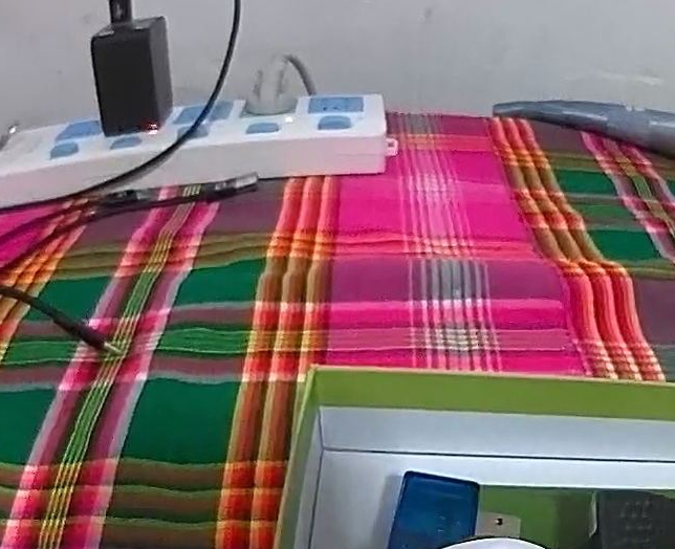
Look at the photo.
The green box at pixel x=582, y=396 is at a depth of 175 millimetres.
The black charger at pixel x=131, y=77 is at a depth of 360 millimetres.
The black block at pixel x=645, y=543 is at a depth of 138 millimetres.
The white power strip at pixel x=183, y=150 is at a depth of 362 millimetres.
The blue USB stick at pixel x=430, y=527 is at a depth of 154 millimetres.
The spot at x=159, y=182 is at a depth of 370 millimetres.
